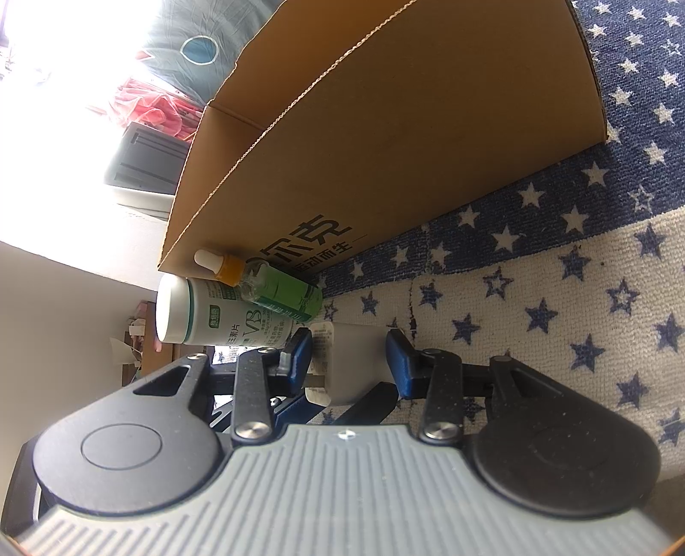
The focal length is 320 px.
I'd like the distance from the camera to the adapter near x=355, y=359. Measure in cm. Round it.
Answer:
13 cm
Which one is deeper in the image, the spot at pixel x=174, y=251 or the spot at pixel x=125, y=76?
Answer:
the spot at pixel x=125, y=76
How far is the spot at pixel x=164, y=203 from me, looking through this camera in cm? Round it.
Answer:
112 cm
